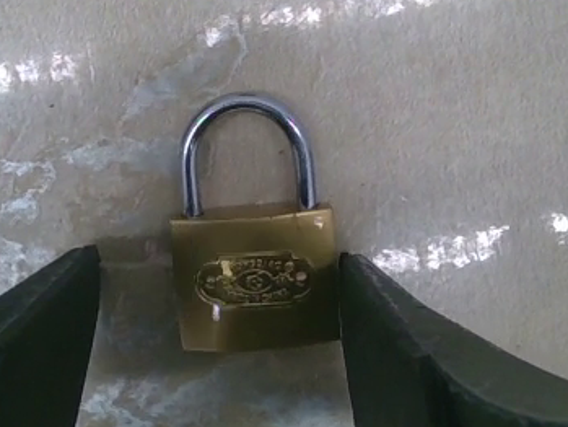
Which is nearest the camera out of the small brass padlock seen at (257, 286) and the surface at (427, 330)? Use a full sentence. Between the small brass padlock seen at (257, 286) and the surface at (427, 330), the one closer to the camera is the surface at (427, 330).
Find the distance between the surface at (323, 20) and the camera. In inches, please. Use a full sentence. The distance from the camera to the surface at (323, 20) is 5.6 inches.
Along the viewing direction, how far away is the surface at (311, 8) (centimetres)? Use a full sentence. From the lens, the surface at (311, 8) is about 14.2 centimetres away.
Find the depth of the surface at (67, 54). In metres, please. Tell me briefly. The depth of the surface at (67, 54) is 0.140 metres.
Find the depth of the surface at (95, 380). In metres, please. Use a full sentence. The camera sees the surface at (95, 380) at a depth of 0.158 metres.
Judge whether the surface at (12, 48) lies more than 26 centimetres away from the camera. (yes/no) no
